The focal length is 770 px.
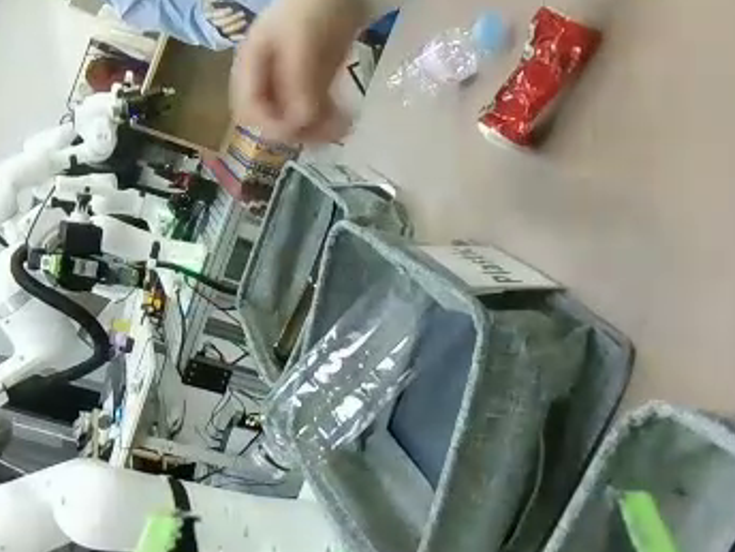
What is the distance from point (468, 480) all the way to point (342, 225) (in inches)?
10.78

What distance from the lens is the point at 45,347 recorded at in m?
1.012

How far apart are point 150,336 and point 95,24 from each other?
12.399ft

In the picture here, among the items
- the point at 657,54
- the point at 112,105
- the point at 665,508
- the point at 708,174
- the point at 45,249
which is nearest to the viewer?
the point at 665,508

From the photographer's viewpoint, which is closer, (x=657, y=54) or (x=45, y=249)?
(x=657, y=54)

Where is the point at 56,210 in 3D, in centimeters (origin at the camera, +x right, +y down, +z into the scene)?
(-41.7, -8.9, 97.8)

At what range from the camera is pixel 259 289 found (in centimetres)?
106.5

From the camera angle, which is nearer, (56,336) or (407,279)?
(407,279)

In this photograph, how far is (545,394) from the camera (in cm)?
45.0

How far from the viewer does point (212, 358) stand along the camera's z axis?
2.657 m

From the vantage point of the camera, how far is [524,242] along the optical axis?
0.613m

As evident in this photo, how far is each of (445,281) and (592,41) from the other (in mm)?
252

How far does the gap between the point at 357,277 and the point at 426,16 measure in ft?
1.432

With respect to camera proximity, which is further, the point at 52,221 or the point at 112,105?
the point at 112,105

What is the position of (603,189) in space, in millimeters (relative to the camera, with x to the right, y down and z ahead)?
(171, -63, 542)

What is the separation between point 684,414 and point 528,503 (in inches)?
7.32

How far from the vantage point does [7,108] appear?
5.304m

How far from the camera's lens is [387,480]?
66.9cm

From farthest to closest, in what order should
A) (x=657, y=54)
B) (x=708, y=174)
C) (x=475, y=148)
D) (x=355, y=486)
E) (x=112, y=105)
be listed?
(x=112, y=105), (x=475, y=148), (x=355, y=486), (x=657, y=54), (x=708, y=174)

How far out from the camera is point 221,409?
273.1cm

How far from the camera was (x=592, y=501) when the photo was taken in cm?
34.7

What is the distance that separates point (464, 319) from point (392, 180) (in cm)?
29.6

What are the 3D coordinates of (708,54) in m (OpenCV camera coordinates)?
(0.229, -0.151, 0.472)
